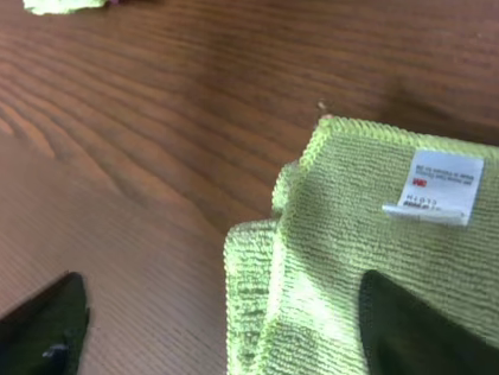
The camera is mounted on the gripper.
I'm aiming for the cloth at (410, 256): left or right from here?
Right.
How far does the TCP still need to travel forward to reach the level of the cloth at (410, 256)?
2.0 cm.
